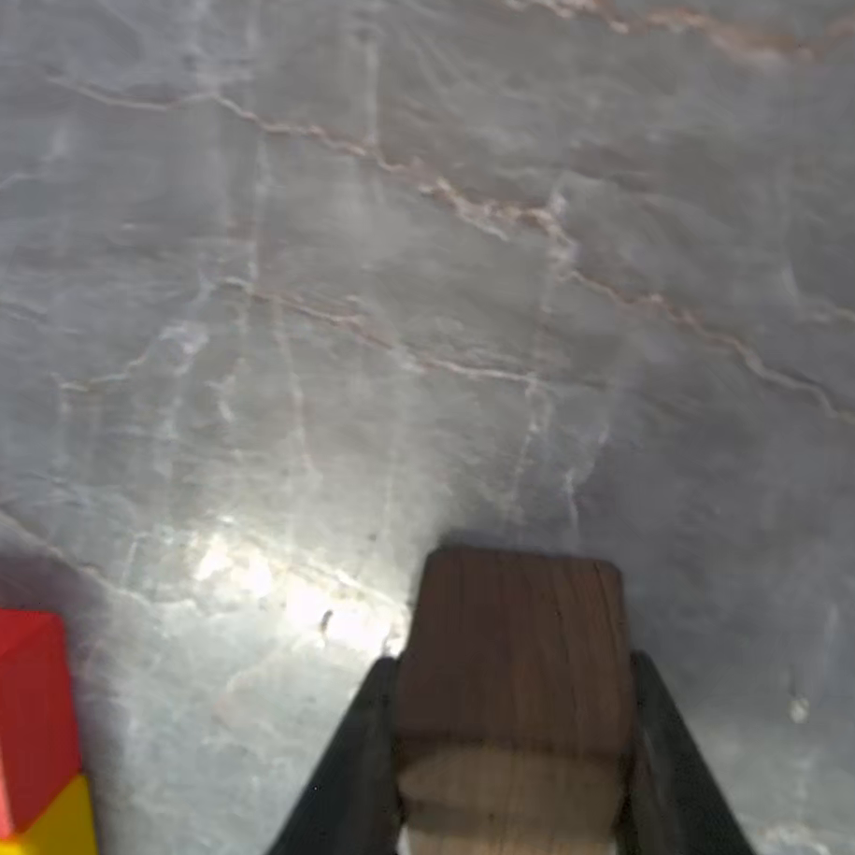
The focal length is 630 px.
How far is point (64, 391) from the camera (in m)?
0.10
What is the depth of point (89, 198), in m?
0.09
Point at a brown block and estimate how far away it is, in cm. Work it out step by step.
Location: (517, 670)
Edge pixels: (394, 726), (629, 749)
Size in the image = √((629 − 394)² + (749 − 726)²) = 236 px
True size ≈ 2.8 cm
Depth = focal length × true size ÷ size in the image = 630 × 2.8 ÷ 236 = 7.5 cm
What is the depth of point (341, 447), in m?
0.10
